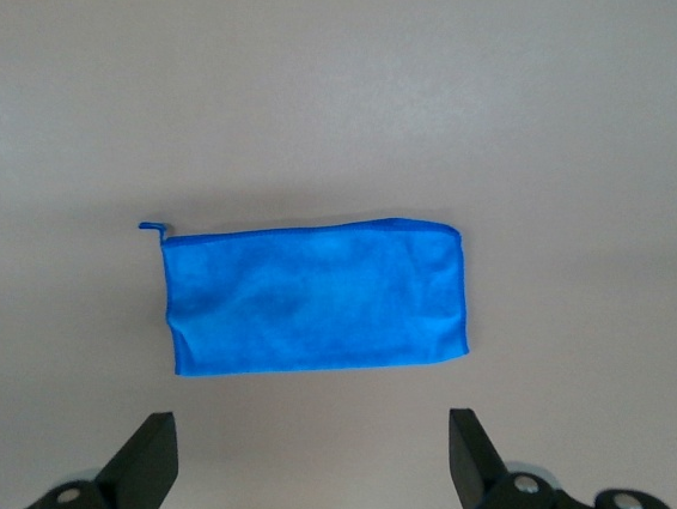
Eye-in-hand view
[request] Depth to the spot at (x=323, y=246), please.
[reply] 44.0 centimeters.
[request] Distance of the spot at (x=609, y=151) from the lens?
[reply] 42.2 centimeters.
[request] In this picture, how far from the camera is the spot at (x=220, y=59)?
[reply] 40.8 centimeters.
